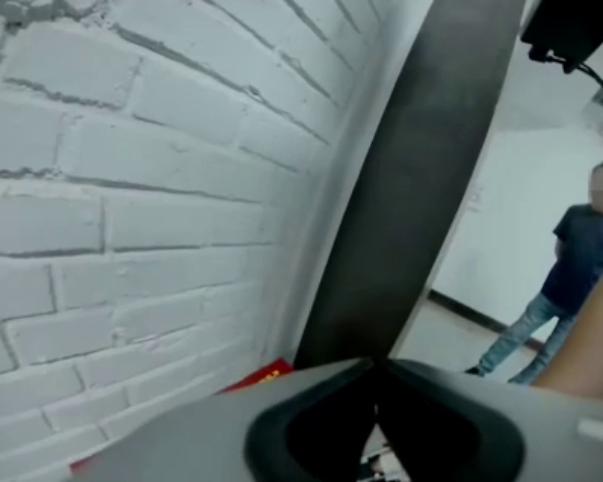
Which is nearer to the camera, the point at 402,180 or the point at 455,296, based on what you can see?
the point at 402,180

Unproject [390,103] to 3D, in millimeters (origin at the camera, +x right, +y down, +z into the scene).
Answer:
(160, -272, 382)

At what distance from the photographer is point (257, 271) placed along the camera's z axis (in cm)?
37.0

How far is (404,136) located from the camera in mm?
368

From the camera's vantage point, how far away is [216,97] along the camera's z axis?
0.22 m

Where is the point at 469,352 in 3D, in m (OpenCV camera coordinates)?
(2.105, 1.490, 2.237)

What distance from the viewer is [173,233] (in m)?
0.25

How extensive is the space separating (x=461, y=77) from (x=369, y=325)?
513 millimetres

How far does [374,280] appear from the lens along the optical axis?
41.4cm

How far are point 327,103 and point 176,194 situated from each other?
0.25 metres

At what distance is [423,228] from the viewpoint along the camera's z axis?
354mm

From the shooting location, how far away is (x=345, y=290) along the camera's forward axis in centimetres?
45.2

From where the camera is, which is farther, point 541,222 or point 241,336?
point 541,222

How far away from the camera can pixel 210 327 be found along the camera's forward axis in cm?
33.8

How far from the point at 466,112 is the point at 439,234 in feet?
0.74

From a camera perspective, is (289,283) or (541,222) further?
(541,222)

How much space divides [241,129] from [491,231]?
3.43 meters

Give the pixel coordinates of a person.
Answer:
(562,272)
